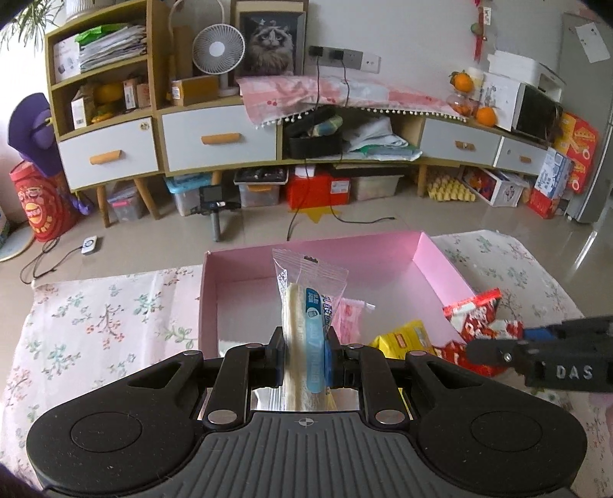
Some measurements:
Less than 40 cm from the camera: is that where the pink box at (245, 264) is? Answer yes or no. Yes
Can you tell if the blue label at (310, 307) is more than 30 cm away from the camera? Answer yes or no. No
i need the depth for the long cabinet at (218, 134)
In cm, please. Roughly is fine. It's about 78 cm away.
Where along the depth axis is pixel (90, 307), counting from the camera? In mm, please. It's 257 mm away.
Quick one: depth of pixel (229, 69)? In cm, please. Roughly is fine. Roughly 75 cm from the viewpoint.
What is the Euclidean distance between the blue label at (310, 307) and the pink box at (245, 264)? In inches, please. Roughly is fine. My estimate is 7 in.
